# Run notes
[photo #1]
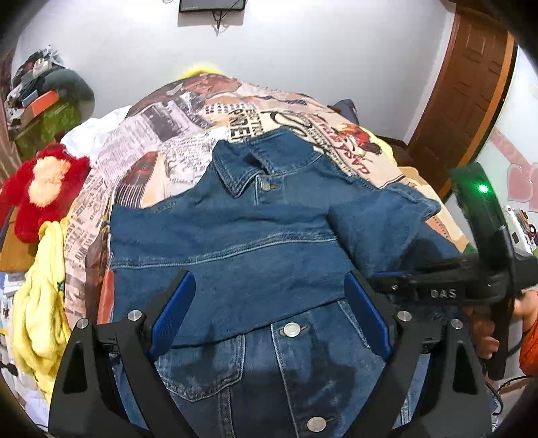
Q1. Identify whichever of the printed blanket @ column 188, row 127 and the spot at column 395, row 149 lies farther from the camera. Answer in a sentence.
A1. The spot at column 395, row 149 lies farther out.

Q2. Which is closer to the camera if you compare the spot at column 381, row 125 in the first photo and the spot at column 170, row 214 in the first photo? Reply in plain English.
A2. The spot at column 170, row 214 in the first photo, by the look of it.

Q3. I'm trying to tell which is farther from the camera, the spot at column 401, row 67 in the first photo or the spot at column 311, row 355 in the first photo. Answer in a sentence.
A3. The spot at column 401, row 67 in the first photo is the farther one.

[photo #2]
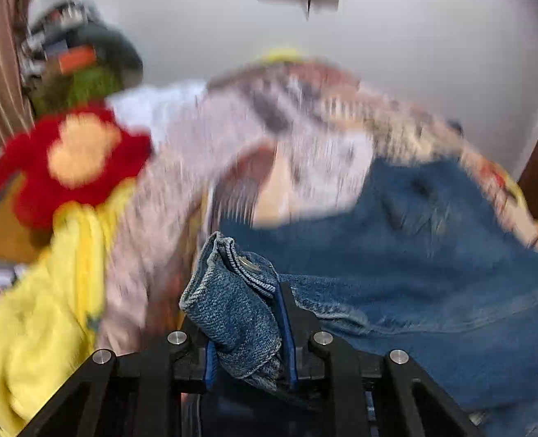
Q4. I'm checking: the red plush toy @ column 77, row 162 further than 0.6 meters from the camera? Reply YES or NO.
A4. NO

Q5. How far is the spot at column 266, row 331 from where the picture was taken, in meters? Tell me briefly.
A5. 0.090 meters or so.

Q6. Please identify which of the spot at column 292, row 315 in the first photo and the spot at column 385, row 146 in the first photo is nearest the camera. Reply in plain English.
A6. The spot at column 292, row 315 in the first photo, I think.

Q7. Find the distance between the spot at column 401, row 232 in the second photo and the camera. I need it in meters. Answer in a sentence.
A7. I'd say 0.244 meters.

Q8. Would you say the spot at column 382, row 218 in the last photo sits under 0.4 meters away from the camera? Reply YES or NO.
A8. YES

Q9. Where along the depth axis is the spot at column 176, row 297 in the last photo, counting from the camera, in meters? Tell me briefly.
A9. Roughly 0.217 meters from the viewpoint.

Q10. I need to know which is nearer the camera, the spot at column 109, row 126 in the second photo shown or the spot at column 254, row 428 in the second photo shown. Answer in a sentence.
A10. The nearer one is the spot at column 254, row 428 in the second photo shown.

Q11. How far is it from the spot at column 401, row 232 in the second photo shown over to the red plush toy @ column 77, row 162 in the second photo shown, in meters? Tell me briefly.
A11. Somewhere around 0.455 meters.

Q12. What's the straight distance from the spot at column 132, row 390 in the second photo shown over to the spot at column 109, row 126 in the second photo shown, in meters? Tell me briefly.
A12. 0.461 meters or so.

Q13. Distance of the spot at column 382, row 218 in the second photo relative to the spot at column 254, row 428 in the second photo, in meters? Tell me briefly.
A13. Approximately 0.230 meters.

